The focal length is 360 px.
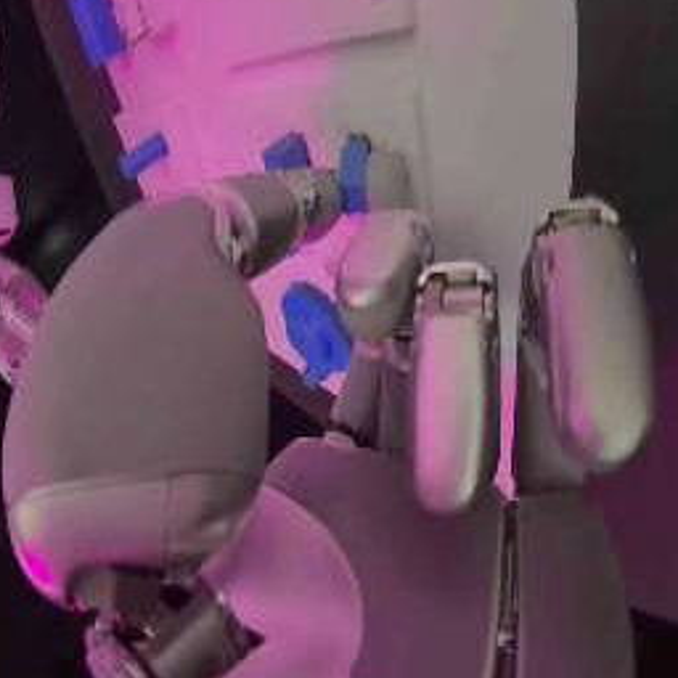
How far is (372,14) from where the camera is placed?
0.094m

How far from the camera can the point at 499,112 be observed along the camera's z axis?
0.318ft

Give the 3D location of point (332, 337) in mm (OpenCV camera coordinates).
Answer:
(-4, -1, 228)

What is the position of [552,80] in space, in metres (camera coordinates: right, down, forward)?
(0.064, -0.056, 0.082)

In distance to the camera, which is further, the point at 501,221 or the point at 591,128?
the point at 501,221

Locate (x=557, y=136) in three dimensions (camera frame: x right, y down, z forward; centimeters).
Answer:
(6.8, -4.5, 9.0)

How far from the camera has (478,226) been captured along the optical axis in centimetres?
12.7

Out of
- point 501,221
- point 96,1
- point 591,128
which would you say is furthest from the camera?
point 96,1

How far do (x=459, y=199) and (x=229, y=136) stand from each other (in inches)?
5.48

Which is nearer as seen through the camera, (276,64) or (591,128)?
(591,128)

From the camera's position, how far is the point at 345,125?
131 millimetres

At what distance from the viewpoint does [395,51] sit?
0.340ft

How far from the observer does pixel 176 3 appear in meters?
0.148

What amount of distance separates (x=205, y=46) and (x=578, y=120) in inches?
6.99

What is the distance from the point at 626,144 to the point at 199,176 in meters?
0.254

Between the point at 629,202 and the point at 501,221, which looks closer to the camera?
the point at 629,202

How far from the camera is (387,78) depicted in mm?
111

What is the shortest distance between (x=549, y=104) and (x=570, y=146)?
0.041ft

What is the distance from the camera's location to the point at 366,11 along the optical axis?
0.310 feet

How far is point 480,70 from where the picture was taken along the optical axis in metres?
0.092

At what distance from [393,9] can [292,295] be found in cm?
16.9

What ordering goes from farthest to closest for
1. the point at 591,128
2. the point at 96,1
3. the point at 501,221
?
1. the point at 96,1
2. the point at 501,221
3. the point at 591,128

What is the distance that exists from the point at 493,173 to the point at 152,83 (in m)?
0.249
